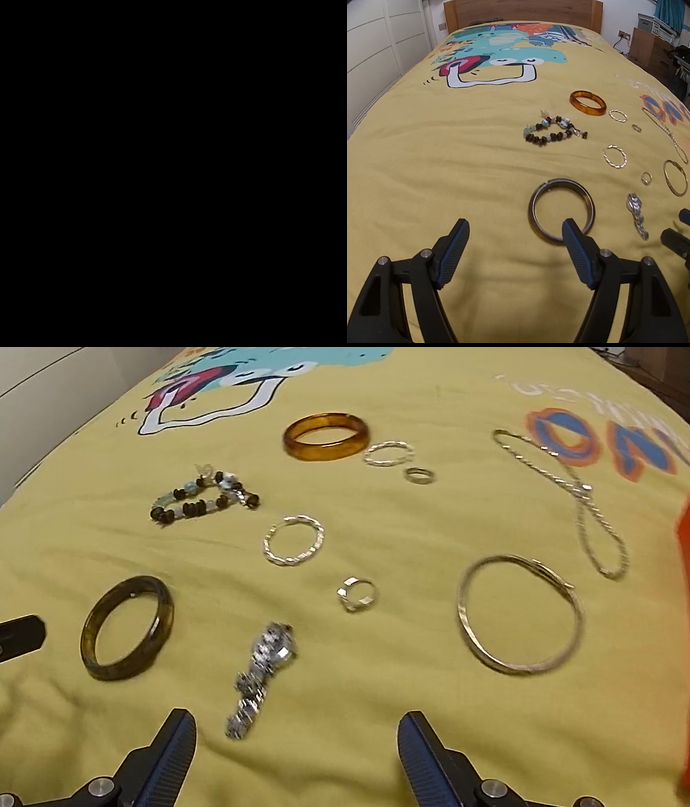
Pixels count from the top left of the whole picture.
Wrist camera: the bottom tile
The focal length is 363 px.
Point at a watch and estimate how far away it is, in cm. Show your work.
Location: (262, 671)
Edge pixels: (225, 731), (289, 625)
Span in the image = √((289 - 225)² + (731 - 625)²) = 124 px
Real span ≈ 6.1 cm
Distance from the camera = focal length · real span / span in the image = 363 · 6.1 / 124 = 17.9 cm
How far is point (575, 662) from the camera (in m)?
0.133
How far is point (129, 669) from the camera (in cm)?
19.2
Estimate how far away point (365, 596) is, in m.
0.183
